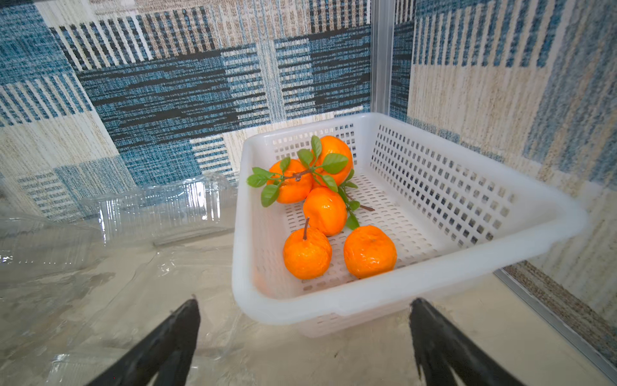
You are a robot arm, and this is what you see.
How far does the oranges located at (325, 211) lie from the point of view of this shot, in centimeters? 27 centimetres
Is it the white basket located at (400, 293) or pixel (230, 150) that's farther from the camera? pixel (230, 150)
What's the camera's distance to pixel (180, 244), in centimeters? 36 centimetres
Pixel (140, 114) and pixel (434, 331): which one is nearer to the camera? pixel (434, 331)
